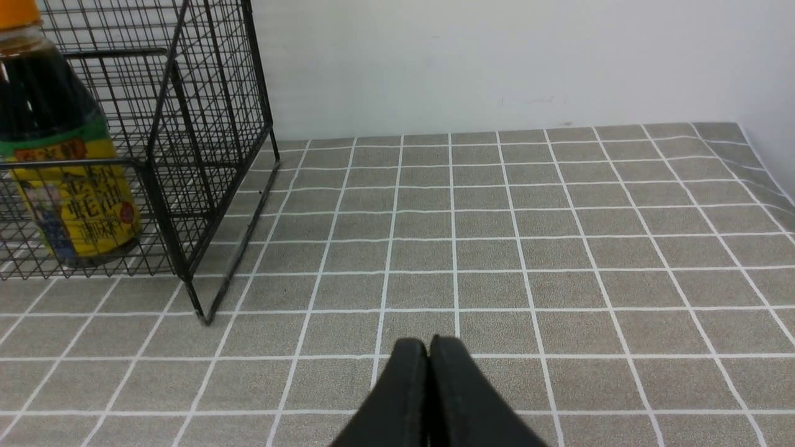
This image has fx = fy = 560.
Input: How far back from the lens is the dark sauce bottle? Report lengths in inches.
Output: 14.6
